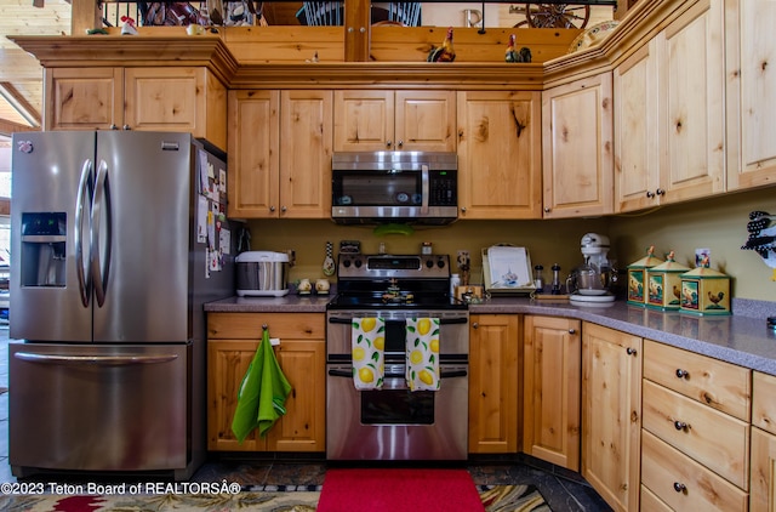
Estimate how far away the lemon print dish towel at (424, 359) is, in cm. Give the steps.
Edges: (422, 317), (422, 391)
Real span ≈ 38.7 cm
Span in pixels = 391 - 317 = 74 px
Focal length ≈ 380 px
Depth = focal length × real span / span in pixels = 380 × 38.7 / 74 = 198.7 cm
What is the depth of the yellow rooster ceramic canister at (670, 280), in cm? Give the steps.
Edges: (671, 250), (671, 309)
Real span ≈ 28.5 cm
Span in pixels = 309 - 250 = 59 px
Depth = focal length × real span / span in pixels = 380 × 28.5 / 59 = 183.6 cm
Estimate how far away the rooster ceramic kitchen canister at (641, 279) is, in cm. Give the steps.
Edges: (652, 245), (630, 303)
Real span ≈ 33.3 cm
Span in pixels = √((652 - 630)² + (303 - 245)²) = 62 px
Depth = focal length × real span / span in pixels = 380 × 33.3 / 62 = 204.1 cm
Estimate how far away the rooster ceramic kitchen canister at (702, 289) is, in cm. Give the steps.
Edges: (705, 256), (705, 314)
Real span ≈ 25.5 cm
Span in pixels = 314 - 256 = 58 px
Depth = focal length × real span / span in pixels = 380 × 25.5 / 58 = 167.1 cm
